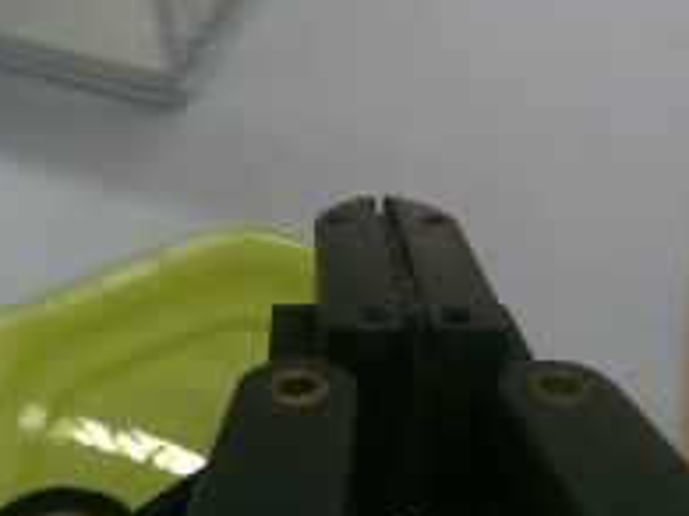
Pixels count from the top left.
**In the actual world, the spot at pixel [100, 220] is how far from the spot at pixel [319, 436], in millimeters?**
Roughly 189 millimetres.

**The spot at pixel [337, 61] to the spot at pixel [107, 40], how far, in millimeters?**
Roughly 82 millimetres.

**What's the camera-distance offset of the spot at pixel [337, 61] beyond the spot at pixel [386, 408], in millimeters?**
Roughly 195 millimetres.

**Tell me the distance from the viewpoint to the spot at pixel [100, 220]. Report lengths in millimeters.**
Roughly 238 millimetres.

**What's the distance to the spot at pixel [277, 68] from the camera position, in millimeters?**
Roughly 275 millimetres.

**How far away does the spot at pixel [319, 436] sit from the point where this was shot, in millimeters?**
Roughly 67 millimetres.

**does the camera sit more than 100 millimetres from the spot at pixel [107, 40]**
Yes.

